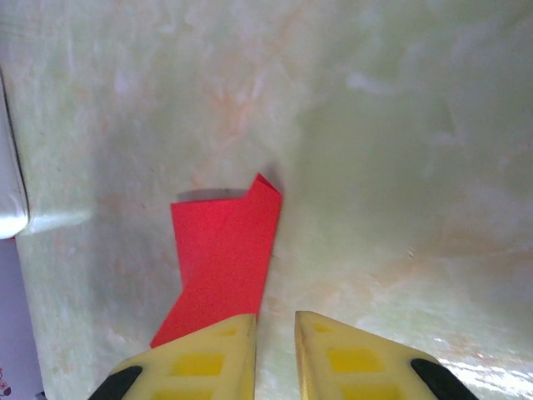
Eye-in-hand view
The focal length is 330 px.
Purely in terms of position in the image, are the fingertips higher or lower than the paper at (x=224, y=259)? lower
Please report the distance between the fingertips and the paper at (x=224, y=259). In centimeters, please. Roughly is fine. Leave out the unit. 8
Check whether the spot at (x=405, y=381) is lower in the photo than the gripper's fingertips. yes
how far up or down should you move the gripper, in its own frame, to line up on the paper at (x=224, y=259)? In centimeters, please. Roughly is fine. 3 down
